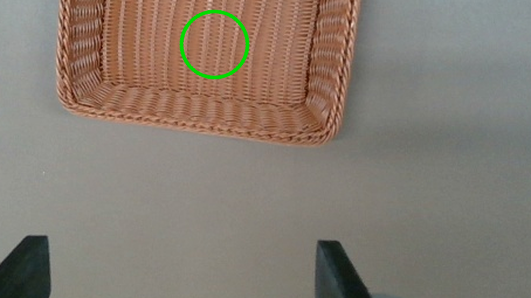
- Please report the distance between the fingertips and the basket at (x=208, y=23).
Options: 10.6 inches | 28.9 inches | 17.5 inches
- 17.5 inches
